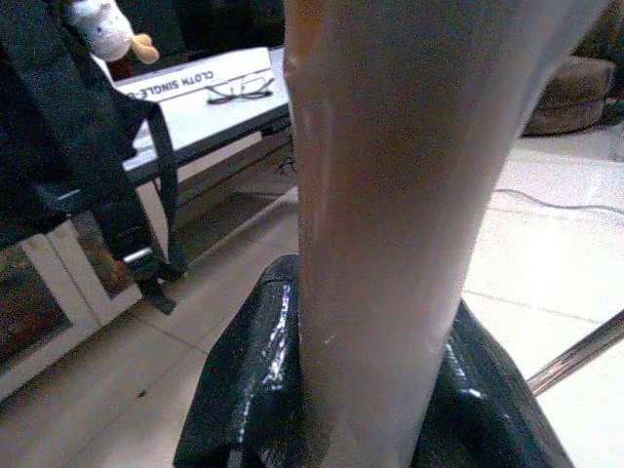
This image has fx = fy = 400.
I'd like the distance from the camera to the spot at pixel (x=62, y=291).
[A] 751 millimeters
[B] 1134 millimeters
B
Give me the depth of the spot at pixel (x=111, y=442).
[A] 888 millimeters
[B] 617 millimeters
A
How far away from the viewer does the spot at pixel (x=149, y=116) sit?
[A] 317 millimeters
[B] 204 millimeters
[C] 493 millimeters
C
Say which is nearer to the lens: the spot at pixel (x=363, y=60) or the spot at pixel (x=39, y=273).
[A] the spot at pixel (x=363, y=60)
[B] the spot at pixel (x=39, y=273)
A
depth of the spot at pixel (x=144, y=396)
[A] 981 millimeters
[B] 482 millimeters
A
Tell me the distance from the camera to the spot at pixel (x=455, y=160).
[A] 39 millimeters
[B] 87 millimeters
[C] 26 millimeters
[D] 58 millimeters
D
